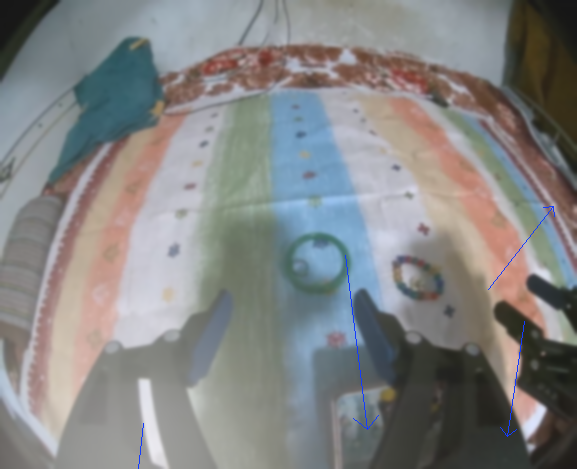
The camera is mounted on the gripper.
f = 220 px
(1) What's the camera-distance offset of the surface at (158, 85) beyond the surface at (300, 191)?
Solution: The surface at (158, 85) sits 23.5 centimetres further back.
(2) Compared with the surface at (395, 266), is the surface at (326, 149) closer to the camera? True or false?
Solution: false
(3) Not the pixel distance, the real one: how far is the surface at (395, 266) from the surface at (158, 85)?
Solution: approx 88.3 centimetres
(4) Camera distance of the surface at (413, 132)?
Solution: The surface at (413, 132) sits about 39.3 centimetres away.
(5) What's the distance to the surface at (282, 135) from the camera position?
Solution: Approximately 38.1 centimetres.
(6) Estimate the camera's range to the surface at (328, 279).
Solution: 23.7 centimetres.
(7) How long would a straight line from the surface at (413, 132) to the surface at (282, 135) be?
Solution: Estimated: 28.9 centimetres.
